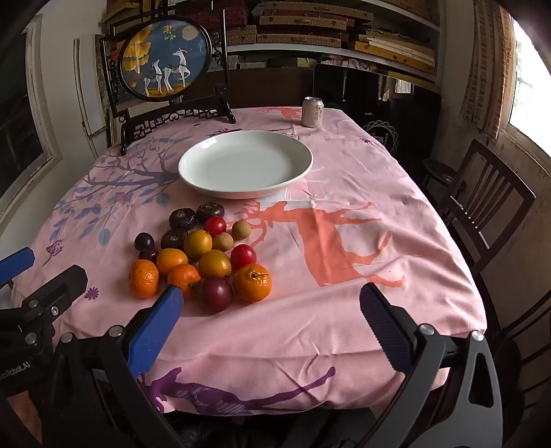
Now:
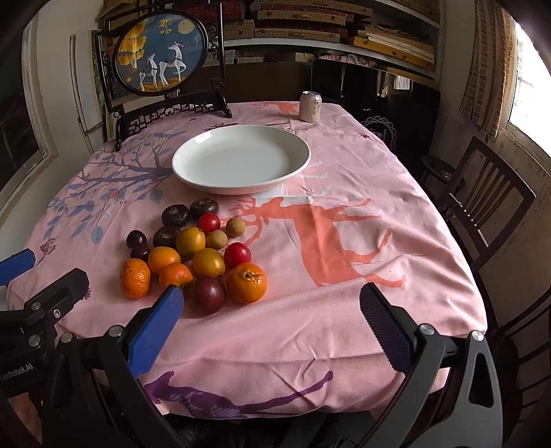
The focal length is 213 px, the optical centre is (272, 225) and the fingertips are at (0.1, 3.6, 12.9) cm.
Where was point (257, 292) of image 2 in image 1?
[263, 291]
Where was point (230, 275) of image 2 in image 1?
[237, 275]
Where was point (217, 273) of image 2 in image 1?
[223, 273]
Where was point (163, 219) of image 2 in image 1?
[170, 222]
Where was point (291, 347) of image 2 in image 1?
[295, 344]
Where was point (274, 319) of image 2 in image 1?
[279, 318]
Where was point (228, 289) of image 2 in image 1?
[234, 289]
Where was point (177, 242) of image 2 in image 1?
[184, 244]
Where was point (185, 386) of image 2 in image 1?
[192, 382]
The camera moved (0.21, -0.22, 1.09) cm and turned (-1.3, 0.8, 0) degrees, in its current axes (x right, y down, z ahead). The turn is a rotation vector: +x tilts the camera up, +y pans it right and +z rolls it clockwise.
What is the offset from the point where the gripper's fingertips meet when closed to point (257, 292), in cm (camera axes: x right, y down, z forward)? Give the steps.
In image 1: (263, 291)
Lens distortion: small
Corrected for the turn = (263, 291) rotated by (1.3, -0.8, 0) degrees = (260, 286)
Shift in y = 286 − 292 = -6 px, too small to triangulate
Estimated depth ≈ 19.5 cm
Right of the camera ≈ -1.4 cm
Down from the camera ≈ 6.4 cm
From the fingertips = (right, down, depth) − fingertips = (-1.4, 6.4, 19.5) − (0.1, 3.6, 12.9) = (-1.5, 2.8, 6.6) cm
Would the fingertips close on that exact spot? no
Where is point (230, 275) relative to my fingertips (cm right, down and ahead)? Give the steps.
In image 1: (237, 275)
Lens distortion: small
Corrected for the turn = (237, 275) rotated by (1.3, -0.8, 0) degrees = (234, 270)
Shift in y = 270 − 275 = -5 px, too small to triangulate
Estimated depth ≈ 19.8 cm
Right of the camera ≈ -4.0 cm
Down from the camera ≈ 4.9 cm
From the fingertips = (right, down, depth) − fingertips = (-4.0, 4.9, 19.8) − (0.1, 3.6, 12.9) = (-4.1, 1.3, 6.9) cm
Would the fingertips close on that exact spot? no
